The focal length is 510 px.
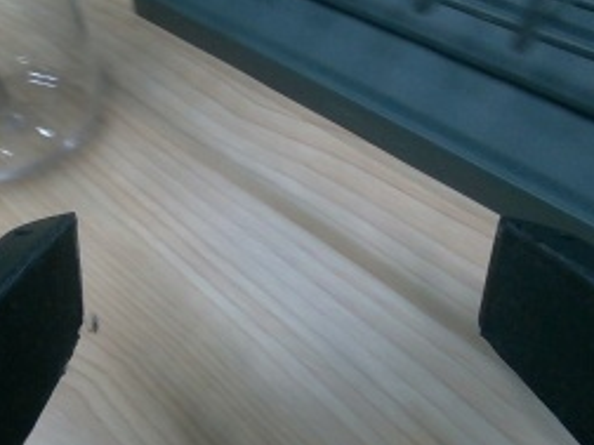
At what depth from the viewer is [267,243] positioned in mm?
152

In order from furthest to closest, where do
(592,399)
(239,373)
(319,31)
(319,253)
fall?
(319,31) > (319,253) > (239,373) > (592,399)

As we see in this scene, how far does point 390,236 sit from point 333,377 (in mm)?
46

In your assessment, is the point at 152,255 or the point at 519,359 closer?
the point at 519,359

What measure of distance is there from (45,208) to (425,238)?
118mm

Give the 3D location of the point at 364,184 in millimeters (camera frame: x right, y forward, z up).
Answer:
(21, 166, 12)

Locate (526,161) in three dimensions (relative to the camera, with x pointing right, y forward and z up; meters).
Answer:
(0.064, 0.153, 0.017)

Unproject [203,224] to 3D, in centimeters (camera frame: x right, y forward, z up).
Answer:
(-2.9, 15.5, -0.1)

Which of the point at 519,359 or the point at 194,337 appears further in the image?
the point at 194,337

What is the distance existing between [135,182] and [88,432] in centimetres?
7.9

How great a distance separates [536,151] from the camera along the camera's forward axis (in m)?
0.153

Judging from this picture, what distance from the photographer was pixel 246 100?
18.8cm

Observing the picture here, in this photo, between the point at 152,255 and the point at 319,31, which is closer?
the point at 152,255

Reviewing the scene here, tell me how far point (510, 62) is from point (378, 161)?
48 millimetres

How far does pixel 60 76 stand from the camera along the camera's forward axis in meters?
0.157

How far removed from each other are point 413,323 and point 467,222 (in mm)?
38

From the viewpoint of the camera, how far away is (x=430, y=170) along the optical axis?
0.167m

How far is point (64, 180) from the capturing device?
0.164 meters

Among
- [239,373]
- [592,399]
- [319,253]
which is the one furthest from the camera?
[319,253]

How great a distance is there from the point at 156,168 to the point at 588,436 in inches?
5.31

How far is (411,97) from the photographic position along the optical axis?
6.58 inches

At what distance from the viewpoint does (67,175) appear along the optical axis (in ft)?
0.541

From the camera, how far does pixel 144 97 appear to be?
0.188 metres
